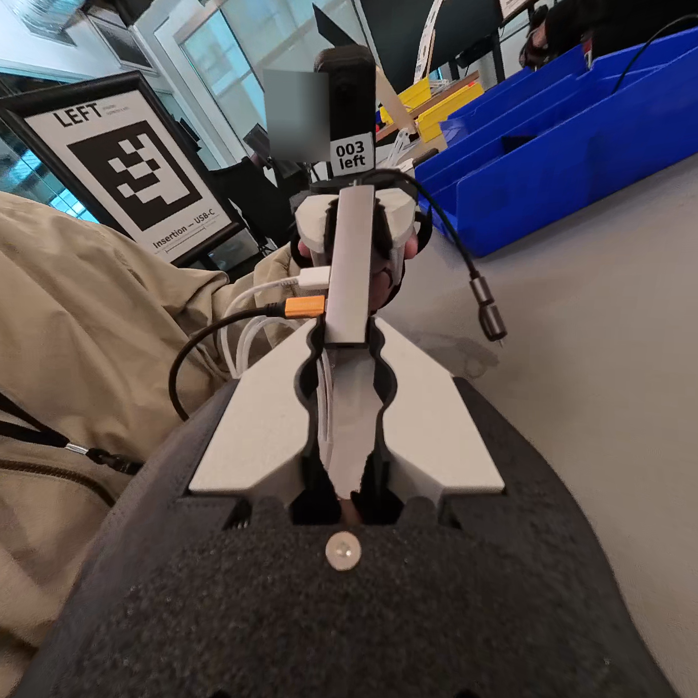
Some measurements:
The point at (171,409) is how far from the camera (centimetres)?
34.0

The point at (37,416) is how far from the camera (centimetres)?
25.7

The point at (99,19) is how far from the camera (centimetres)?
316.5

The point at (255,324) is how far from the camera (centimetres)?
18.1

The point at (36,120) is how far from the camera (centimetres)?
44.7

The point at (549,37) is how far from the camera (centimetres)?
87.0

